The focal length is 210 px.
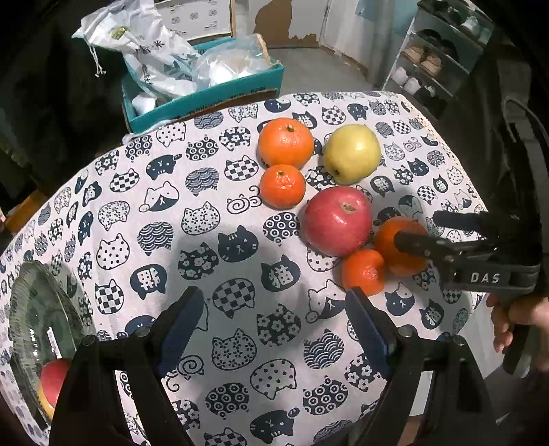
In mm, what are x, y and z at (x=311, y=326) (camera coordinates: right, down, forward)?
(37, 90, 184)

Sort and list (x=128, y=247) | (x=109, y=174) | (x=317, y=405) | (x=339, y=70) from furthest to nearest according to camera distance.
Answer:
(x=339, y=70) → (x=109, y=174) → (x=128, y=247) → (x=317, y=405)

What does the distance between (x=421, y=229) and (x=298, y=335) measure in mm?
161

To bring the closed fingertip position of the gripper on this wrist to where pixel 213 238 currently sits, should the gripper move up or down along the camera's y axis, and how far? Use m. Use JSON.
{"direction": "up", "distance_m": 0.028}

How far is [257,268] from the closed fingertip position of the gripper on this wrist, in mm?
74

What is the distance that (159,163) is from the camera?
22.5 cm

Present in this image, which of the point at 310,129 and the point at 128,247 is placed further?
the point at 310,129

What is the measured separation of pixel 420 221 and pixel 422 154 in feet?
0.448

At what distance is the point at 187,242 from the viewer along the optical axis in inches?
7.87

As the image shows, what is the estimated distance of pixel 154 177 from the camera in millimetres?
218

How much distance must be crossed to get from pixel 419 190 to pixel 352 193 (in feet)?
0.555

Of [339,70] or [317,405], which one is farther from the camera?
[339,70]

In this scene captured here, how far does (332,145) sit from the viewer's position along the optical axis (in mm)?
223

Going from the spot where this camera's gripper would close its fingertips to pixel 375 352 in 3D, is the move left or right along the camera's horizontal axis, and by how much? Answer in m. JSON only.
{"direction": "right", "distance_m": 0.041}

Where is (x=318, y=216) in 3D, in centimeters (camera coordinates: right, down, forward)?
(4.0, -1.2, 17.9)

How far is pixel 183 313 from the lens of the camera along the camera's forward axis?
0.280 ft

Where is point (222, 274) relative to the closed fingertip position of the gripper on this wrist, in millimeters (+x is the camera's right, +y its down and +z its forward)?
(-49, 7, 65)

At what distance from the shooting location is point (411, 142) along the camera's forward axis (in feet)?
0.952

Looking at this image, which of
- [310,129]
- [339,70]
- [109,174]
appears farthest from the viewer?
[339,70]

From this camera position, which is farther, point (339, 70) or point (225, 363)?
point (339, 70)

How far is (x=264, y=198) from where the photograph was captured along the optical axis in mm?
213

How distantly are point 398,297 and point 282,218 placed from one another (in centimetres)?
15.8

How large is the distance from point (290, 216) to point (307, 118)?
154 mm

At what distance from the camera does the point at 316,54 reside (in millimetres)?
1163

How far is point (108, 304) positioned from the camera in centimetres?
14.8

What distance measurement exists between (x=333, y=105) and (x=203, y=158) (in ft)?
0.704

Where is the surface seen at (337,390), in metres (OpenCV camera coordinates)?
(0.059, 0.145, 0.146)
